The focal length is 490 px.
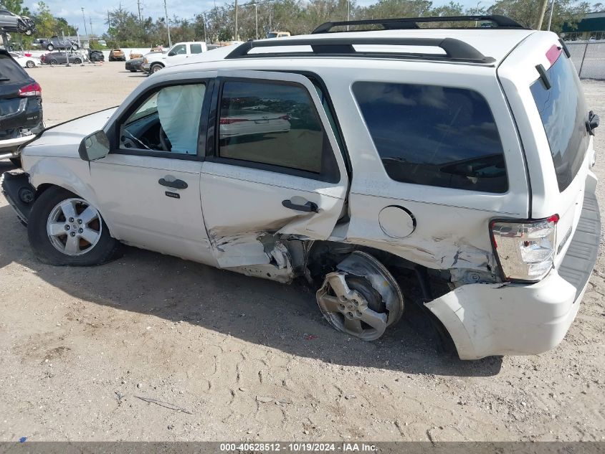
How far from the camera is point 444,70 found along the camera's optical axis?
266cm

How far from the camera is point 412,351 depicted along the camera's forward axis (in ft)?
10.8

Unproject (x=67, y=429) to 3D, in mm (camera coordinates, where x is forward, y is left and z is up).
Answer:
(2739, 1326, -1142)

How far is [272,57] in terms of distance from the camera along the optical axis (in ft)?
11.1

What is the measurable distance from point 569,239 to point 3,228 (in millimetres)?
5519

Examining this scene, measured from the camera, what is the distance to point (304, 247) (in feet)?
11.4

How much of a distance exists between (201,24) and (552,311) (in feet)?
236

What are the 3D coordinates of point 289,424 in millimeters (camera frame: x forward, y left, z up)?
(2740, 71, -1117)

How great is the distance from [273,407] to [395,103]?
1.92 metres

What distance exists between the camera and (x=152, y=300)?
400 centimetres

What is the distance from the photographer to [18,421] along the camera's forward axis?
9.15ft

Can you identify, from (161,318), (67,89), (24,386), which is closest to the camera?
(24,386)

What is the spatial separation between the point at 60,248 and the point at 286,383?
2687mm

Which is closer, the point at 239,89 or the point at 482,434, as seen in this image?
the point at 482,434

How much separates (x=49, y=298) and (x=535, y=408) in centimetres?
370

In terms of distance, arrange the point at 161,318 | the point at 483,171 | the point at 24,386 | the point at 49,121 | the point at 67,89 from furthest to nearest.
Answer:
1. the point at 67,89
2. the point at 49,121
3. the point at 161,318
4. the point at 24,386
5. the point at 483,171

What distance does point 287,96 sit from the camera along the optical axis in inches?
125

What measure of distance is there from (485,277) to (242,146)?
71.6 inches

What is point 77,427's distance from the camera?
2745 mm

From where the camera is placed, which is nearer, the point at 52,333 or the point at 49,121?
the point at 52,333

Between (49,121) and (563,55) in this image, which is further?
(49,121)

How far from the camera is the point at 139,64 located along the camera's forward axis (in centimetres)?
3029

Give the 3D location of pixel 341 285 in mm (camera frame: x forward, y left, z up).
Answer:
(3264, -263, -395)
